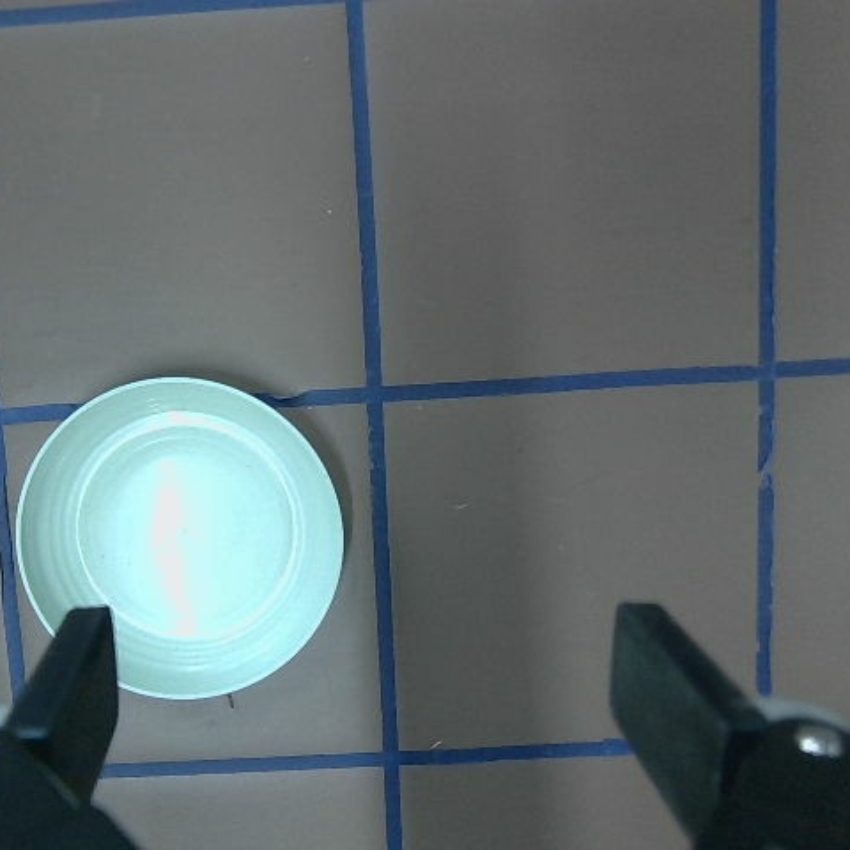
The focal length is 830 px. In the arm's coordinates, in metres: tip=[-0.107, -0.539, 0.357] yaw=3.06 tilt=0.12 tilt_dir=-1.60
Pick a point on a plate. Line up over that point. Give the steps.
Plate: pixel (179, 509)
Spot straight below the gripper: (339, 434)
Error right in the image ~ -0.100 m
Error up in the image ~ -0.045 m
Image right, in the arm's axes = (cos(yaw), sin(yaw)) = (cos(3.06), sin(3.06)) = (-0.997, 0.082)
Image up, in the arm's axes = (-sin(yaw), cos(yaw)) = (-0.082, -0.997)
Move = error right * image right + error up * image up = -0.100 * (-0.997, 0.082) + (-0.045) * (-0.082, -0.997) = (0.103, 0.037) m
Target = tip + move = (-0.107, -0.539) + (0.103, 0.037) = (-0.004, -0.502) m
Distance to move = sqrt(0.103**2 + 0.037**2) = 0.109 m
Already lined up (within 0.02 m)? 0.109 >= 0.02, so no
